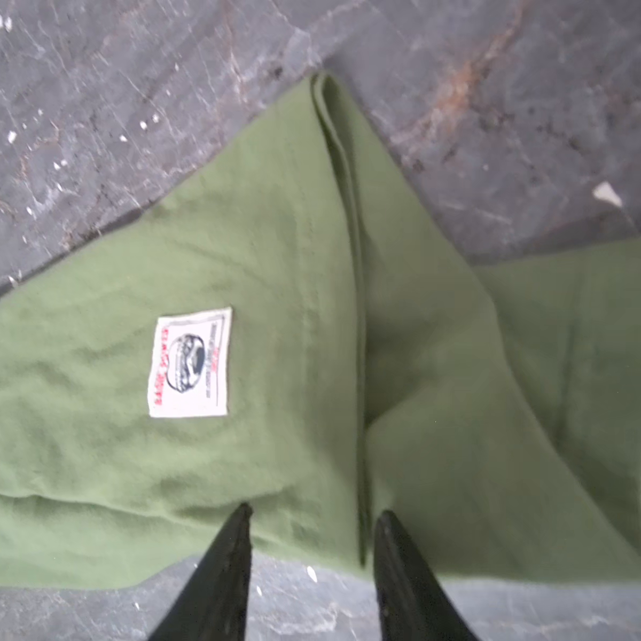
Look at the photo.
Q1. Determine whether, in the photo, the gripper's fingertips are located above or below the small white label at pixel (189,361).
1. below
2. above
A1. 1

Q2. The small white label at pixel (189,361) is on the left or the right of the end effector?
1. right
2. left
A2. 2

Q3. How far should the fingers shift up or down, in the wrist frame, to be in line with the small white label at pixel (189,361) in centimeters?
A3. Up by 0.6 centimeters

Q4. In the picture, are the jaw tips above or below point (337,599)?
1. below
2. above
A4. 2

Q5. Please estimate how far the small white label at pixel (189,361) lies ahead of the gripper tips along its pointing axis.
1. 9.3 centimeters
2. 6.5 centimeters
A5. 2

